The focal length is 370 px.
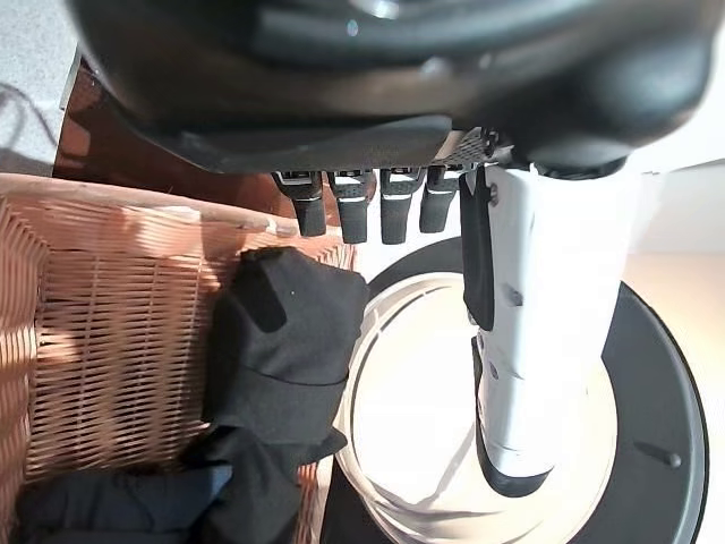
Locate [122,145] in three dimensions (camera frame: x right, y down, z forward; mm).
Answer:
(-164, -79, 242)

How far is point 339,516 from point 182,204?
0.290 meters

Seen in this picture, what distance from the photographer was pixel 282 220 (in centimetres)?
26.1

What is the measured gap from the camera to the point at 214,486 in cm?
26.5

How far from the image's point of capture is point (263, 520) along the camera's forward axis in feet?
0.867

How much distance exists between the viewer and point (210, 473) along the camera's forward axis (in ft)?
0.869

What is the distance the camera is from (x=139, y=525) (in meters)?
0.224

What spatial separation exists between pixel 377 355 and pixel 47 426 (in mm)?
279

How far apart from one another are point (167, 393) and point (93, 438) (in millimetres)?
48

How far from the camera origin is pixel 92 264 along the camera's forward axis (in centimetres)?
22.8

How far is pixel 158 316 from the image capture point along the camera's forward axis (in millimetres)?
258

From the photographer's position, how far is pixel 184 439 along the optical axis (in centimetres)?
28.3

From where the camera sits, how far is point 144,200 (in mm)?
198

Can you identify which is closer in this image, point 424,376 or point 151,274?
point 151,274

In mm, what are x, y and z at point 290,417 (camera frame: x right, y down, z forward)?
(-55, 104, 251)

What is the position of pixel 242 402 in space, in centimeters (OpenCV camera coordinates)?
(-8.7, 9.3, 25.0)

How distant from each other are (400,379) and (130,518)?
0.260 metres

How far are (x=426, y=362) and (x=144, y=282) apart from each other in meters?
0.291

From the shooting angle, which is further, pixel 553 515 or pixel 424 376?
pixel 424 376

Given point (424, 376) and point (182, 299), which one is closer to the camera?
point (182, 299)

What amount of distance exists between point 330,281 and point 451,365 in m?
0.225
